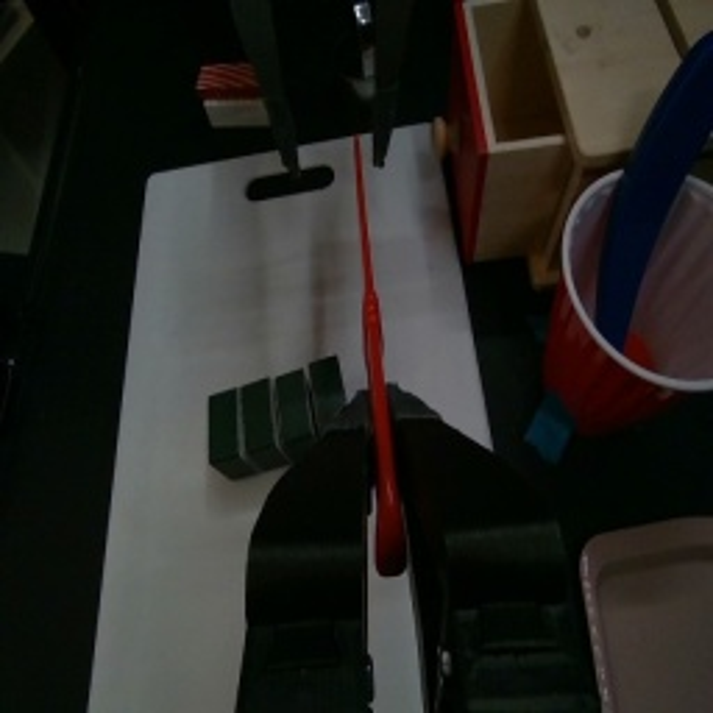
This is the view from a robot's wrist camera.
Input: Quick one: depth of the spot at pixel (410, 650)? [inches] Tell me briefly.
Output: It's 10.5 in away.
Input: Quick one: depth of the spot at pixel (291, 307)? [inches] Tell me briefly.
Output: It's 14.0 in away.
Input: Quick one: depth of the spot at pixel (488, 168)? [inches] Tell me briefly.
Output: It's 10.4 in away.
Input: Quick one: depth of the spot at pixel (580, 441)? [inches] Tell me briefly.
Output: It's 11.7 in away.
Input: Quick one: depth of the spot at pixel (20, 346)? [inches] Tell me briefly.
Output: It's 14.2 in away.
